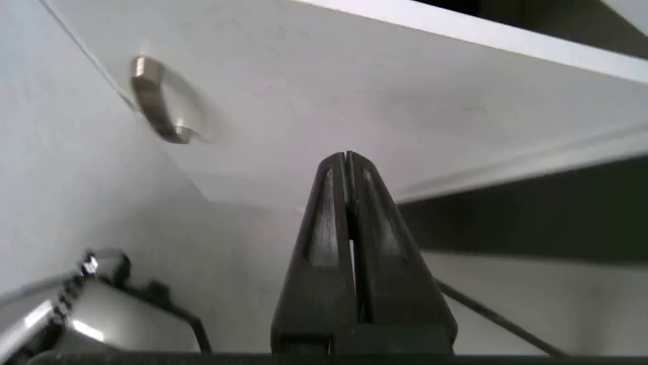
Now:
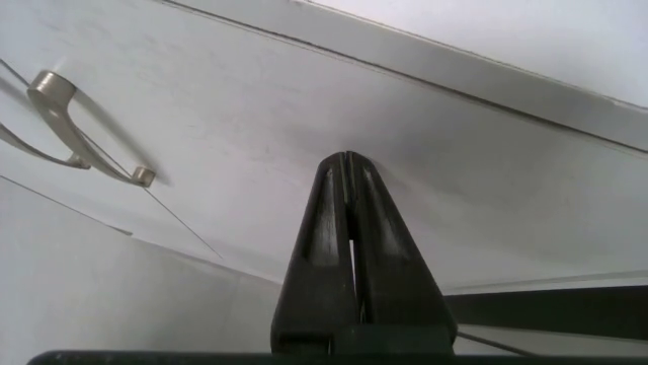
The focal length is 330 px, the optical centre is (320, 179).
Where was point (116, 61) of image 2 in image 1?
out of view
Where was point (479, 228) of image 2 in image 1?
[475, 132]
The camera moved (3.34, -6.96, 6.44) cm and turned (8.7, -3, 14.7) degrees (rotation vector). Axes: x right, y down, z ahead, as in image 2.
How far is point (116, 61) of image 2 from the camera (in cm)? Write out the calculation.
In image 1: out of view, so can't triangulate
Depth: about 17.0 cm
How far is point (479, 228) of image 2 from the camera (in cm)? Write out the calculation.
In image 1: (475, 132)
Lens distortion: small
Corrected for the turn = (475, 132) rotated by (-8.7, 3, -14.7) degrees = (482, 141)
Parallax in y = 141 - 228 = -87 px
Pixels from centre = 141 - 179 = -38 px
Depth = (focal length * move down - pixels from centre * move ahead) / parallax = (330 * (-6.96) - (-38) * 6.44) / (-87) = (-2296.8 - (-244.72)) / (-87) = -2052.08 / (-87) = 23.6 cm
